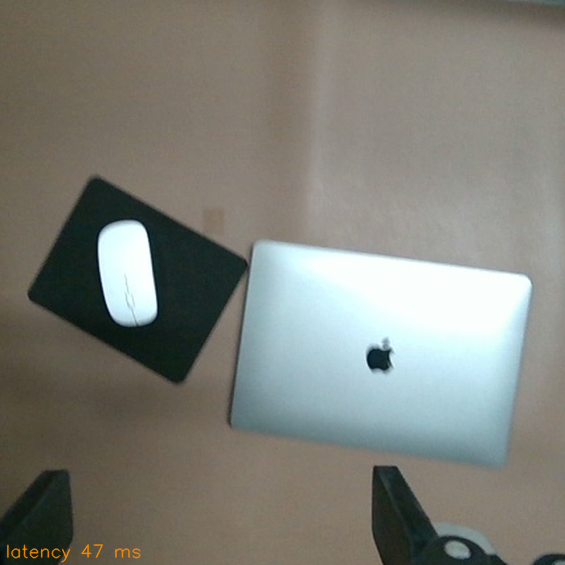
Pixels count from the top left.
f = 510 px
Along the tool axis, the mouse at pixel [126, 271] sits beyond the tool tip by 398mm.
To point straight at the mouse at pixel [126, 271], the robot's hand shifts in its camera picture up.
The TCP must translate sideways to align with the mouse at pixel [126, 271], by 132mm left.
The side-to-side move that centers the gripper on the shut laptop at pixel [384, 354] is 149mm right.
